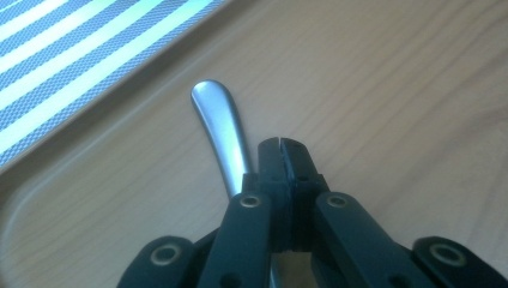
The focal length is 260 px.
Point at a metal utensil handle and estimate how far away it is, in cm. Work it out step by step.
Pixel: (218, 120)
Edges: (211, 141), (241, 129)
Size in the image = sqrt((241 - 211)**2 + (141 - 129)**2) = 32 px
Physical size ~ 1.5 cm
Distance = focal length * physical size / size in the image = 260 * 1.5 / 32 = 12.2 cm
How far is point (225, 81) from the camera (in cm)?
13.3
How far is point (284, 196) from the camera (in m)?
0.073
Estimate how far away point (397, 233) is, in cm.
10.5
